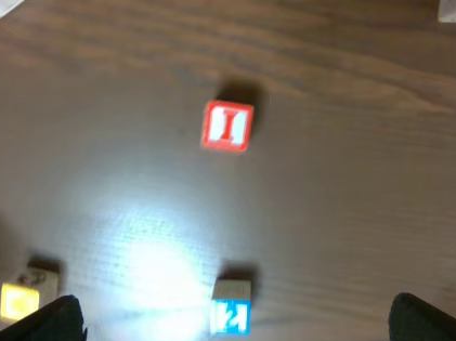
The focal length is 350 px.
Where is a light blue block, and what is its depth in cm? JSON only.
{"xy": [230, 310], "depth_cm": 26.4}
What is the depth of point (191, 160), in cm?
27.0
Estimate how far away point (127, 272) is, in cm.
29.5
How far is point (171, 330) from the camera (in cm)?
30.7
